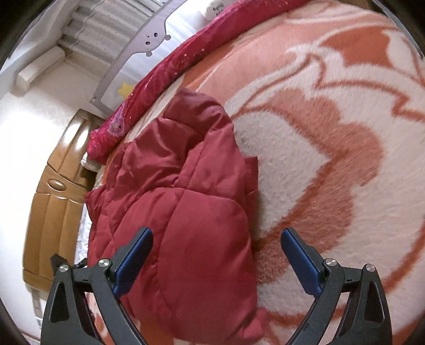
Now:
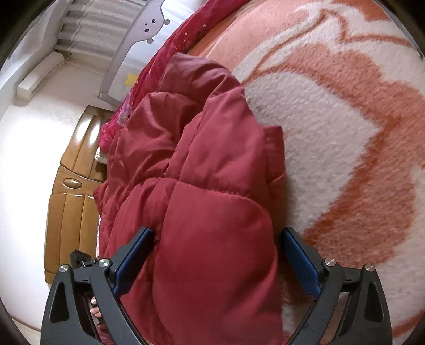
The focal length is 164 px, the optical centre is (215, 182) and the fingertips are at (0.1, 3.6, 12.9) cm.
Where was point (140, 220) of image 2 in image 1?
[147, 221]
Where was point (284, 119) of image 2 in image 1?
[261, 150]
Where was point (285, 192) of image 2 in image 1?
[257, 203]
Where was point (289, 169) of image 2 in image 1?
[261, 187]
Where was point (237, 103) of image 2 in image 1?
[229, 138]
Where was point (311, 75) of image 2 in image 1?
[286, 117]
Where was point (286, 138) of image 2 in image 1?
[260, 165]
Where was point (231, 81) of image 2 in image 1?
[225, 119]
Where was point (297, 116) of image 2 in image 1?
[271, 149]
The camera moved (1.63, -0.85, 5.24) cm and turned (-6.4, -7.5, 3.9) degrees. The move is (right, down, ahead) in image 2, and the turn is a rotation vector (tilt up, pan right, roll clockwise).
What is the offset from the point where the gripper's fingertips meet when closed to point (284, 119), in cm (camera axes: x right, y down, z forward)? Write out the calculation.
Match in image 1: (261, 150)
Lens distortion: too large to triangulate
Depth: about 13.5 cm
Right of the camera: about 6.4 cm
Down from the camera: about -5.8 cm
Offset = (right, down, depth) - fingertips = (6.4, -5.8, 13.5) - (0.1, 3.6, 12.9) = (6.3, -9.4, 0.6) cm
Would the fingertips close on that exact spot? no
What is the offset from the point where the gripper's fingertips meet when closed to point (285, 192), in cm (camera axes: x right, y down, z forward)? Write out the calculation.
Match in image 1: (257, 203)
Lens distortion: small
Corrected for the turn = (257, 203) rotated by (6.4, 7.5, -3.9) degrees = (281, 181)
Parallax in y = 181 - 192 = -11 px
Pixels from centre = 181 - 182 = -1 px
Depth = (focal length * move down - pixels from centre * move ahead) / parallax = (164 * (-0.85) - (-1) * 5.24) / (-11) = (-139.4 - (-5.24)) / (-11) = -134.16 / (-11) = 12.2 cm
Right of the camera: about 5.5 cm
Down from the camera: about 0.9 cm
Offset = (right, down, depth) - fingertips = (5.5, 0.9, 12.2) - (0.1, 3.6, 12.9) = (5.4, -2.7, -0.7) cm
Would the fingertips close on that exact spot? no
